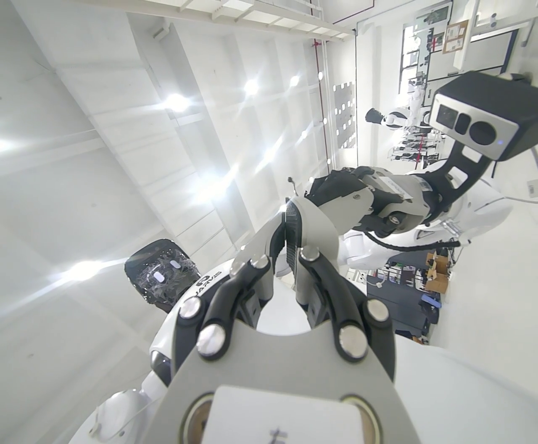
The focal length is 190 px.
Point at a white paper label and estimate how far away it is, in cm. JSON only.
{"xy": [241, 415], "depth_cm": 4.2}
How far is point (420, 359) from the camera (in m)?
0.271
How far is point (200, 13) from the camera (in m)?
3.658
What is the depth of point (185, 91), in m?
4.052
